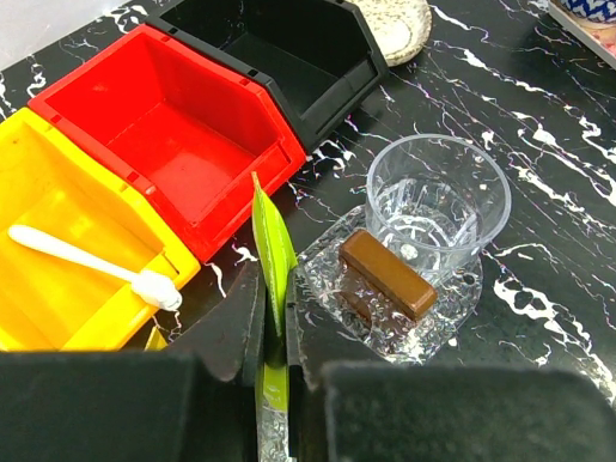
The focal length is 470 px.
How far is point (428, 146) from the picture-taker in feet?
0.994

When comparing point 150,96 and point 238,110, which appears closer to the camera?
point 238,110

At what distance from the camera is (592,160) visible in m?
0.403

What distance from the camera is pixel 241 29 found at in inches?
18.96

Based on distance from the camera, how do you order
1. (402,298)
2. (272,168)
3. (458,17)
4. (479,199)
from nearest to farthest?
(402,298) → (479,199) → (272,168) → (458,17)

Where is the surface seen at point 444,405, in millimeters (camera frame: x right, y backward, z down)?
(10, -34, 12)

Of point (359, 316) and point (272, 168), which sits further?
point (272, 168)

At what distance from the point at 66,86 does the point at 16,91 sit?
158 millimetres

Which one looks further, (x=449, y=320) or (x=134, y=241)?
(x=134, y=241)

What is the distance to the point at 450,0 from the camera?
514 mm

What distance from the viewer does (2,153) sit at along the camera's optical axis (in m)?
0.337

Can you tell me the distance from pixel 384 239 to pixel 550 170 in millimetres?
207

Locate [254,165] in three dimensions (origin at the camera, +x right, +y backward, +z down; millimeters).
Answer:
(-41, -350, -49)

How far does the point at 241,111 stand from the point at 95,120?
0.434 ft

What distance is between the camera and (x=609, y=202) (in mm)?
382

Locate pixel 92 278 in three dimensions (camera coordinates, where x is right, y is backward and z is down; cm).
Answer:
(-16.7, -35.2, 3.7)

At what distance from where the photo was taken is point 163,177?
400mm

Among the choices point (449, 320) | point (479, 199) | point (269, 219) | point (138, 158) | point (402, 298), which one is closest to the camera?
point (269, 219)

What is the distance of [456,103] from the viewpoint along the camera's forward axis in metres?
0.438

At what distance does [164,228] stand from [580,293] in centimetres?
29.8

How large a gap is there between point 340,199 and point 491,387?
357mm

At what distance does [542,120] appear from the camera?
16.77 inches

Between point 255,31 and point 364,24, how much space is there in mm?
137
